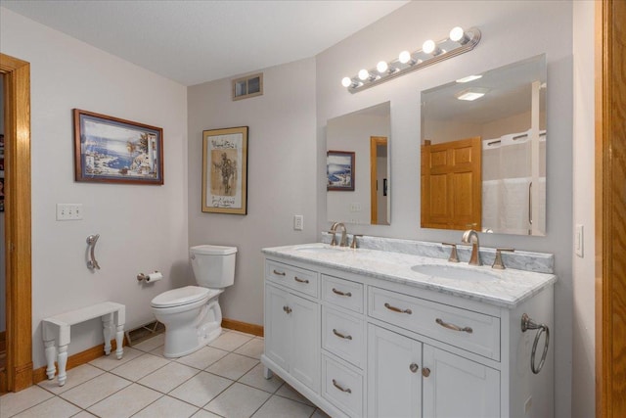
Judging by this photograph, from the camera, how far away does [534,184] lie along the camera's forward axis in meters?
1.39

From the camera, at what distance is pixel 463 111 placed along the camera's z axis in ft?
5.32

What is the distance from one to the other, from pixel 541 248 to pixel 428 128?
2.73ft

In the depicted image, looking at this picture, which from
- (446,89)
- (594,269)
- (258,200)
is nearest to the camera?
(594,269)

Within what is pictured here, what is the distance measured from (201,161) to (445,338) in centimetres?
267

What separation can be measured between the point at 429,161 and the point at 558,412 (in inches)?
51.5

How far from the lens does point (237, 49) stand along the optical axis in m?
2.38

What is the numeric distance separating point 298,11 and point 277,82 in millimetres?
769

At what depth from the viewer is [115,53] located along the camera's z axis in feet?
8.05

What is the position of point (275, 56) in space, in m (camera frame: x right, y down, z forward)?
(-0.30, -1.23, 2.47)

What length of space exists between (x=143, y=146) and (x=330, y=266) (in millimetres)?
2133

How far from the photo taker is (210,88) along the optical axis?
298 centimetres

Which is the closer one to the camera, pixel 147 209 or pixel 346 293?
pixel 346 293

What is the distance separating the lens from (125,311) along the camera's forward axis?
2.53m

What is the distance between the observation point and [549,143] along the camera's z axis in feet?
4.44

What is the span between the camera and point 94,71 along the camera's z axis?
7.72ft

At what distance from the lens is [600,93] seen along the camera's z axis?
84cm

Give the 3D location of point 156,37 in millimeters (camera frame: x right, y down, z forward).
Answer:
(-1129, -1239, 2209)

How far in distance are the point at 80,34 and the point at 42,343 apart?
7.02 feet

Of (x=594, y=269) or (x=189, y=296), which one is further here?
(x=189, y=296)

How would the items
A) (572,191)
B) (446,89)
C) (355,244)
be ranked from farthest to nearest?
(355,244)
(446,89)
(572,191)

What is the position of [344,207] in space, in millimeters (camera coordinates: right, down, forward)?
(235, -14, 2252)

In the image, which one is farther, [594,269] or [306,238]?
[306,238]
